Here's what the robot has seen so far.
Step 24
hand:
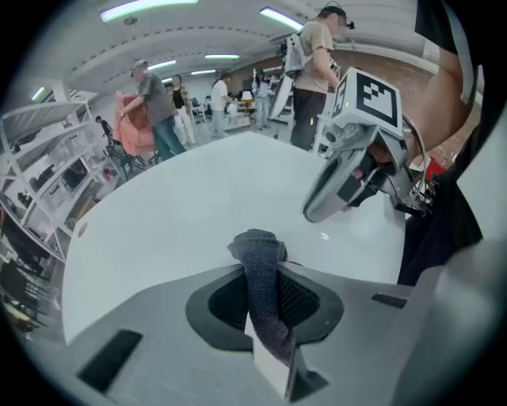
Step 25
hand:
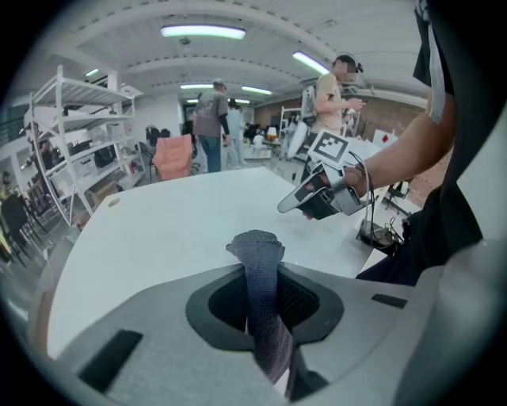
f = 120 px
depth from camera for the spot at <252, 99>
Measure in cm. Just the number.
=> 545.9
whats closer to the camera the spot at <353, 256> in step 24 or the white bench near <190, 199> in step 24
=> spot at <353, 256> in step 24
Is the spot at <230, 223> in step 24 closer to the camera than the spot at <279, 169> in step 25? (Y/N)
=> Y.
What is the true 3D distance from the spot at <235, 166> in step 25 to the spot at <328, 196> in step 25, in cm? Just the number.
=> 335.8
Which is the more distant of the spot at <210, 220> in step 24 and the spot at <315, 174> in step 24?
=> spot at <315, 174> in step 24
